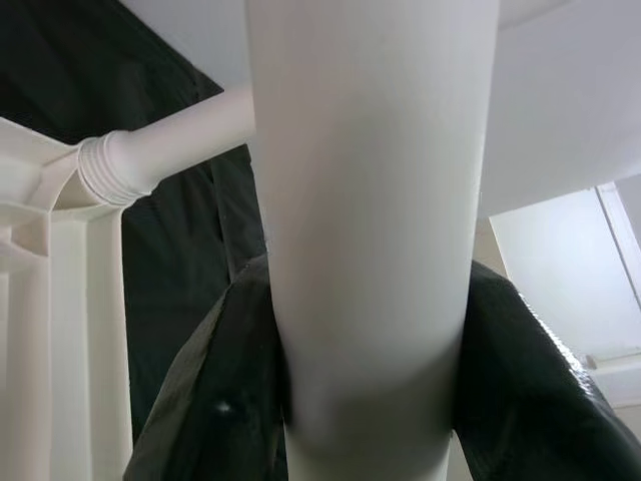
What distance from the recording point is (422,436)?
0.218 feet

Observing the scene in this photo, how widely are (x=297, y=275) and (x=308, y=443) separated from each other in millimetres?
31

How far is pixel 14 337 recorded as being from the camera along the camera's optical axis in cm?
23.2

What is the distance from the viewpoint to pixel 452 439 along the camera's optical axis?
0.243 feet

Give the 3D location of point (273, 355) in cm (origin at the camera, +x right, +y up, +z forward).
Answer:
(-0.8, -1.8, 6.3)

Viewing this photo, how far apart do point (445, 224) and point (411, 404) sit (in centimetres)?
2.9

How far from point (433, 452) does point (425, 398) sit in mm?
13

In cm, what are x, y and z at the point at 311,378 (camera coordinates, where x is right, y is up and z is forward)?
(-0.2, -2.2, 6.4)

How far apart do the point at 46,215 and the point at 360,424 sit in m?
0.27

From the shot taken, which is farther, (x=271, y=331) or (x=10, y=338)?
(x=10, y=338)

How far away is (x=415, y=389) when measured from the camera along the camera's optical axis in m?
0.06

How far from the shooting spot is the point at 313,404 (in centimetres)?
6.6

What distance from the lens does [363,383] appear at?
0.202ft

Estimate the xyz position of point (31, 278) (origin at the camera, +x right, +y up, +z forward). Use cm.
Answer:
(-17.8, -2.4, 24.6)

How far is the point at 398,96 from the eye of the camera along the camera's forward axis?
0.172 feet

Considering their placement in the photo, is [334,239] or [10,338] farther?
[10,338]

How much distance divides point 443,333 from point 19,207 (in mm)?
276

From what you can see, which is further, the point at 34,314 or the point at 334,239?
the point at 34,314

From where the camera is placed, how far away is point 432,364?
0.203 feet

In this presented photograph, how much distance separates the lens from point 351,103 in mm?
53
